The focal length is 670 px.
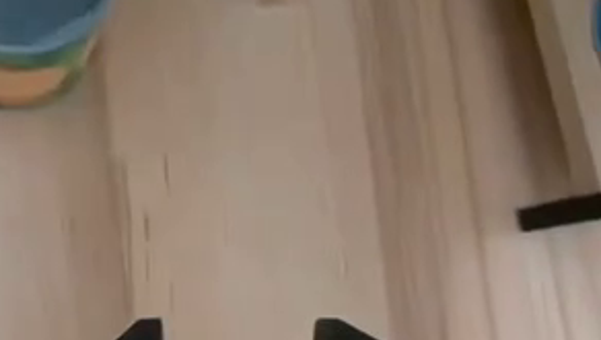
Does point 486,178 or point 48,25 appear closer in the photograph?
point 48,25

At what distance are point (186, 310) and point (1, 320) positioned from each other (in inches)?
2.76

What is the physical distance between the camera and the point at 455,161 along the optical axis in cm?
32.2

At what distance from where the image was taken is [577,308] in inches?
13.11

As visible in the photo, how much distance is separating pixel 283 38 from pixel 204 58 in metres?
0.038

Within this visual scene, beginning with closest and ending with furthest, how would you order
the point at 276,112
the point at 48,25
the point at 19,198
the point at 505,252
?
the point at 48,25
the point at 19,198
the point at 276,112
the point at 505,252

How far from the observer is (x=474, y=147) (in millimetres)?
328

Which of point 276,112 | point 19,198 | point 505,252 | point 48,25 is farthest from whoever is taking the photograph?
point 505,252

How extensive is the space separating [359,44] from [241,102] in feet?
0.212

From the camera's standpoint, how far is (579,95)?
0.298 m

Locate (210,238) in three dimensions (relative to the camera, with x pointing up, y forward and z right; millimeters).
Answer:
(-27, 265, -36)

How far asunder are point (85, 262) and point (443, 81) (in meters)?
0.185

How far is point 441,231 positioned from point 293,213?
0.072 m

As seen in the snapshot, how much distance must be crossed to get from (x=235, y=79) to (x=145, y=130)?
4.6cm

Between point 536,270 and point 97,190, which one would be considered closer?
point 97,190

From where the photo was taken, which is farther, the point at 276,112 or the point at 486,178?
the point at 486,178

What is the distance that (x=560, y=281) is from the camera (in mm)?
332

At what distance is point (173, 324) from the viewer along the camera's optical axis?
0.251m

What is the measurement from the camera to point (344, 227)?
0.954 feet

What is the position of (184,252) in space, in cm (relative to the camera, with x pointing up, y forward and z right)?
(-3.3, 25.9, -4.6)

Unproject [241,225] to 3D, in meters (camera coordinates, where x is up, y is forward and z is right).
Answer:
(-0.023, 0.272, -0.025)

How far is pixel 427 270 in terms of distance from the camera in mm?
303

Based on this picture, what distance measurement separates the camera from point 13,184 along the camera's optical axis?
0.237 meters
